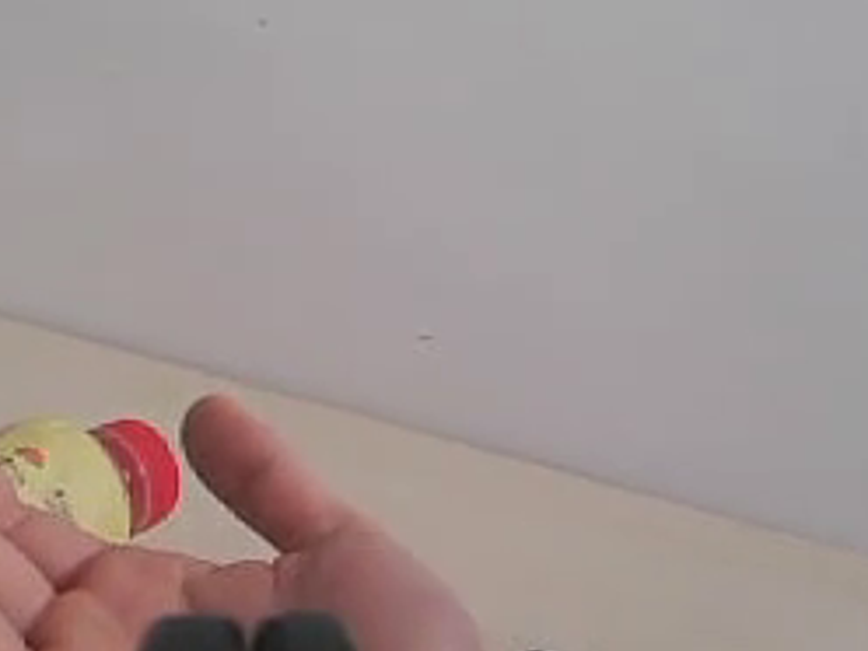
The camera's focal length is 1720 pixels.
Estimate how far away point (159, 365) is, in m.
0.767
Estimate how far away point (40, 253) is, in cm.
77.4
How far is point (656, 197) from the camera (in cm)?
68.1
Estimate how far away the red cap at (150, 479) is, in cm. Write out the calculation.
Real size ≈ 3.6 cm
Endpoints: (127, 422), (165, 516)
Size in pixels = sqrt((165 - 127)^2 + (516 - 422)^2) = 101 px
Distance from the camera = focal length * real size / size in pixels = 1720 * 3.6 / 101 = 61.3 cm
